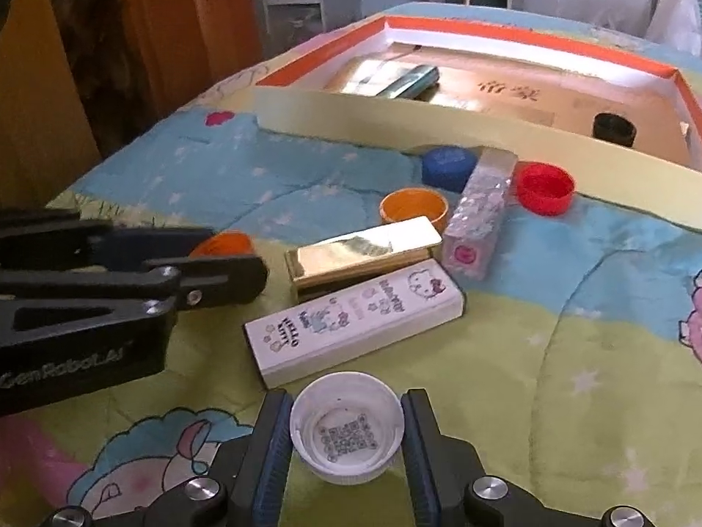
Q1. If the red cap at [543, 187] is to end up where the white cap at [344, 419] is now, must it go left or right in the camera view?
A1. left

Q2. Would the red cap at [543, 187] be left of centre in a horizontally flipped copy of this image?
A2. yes

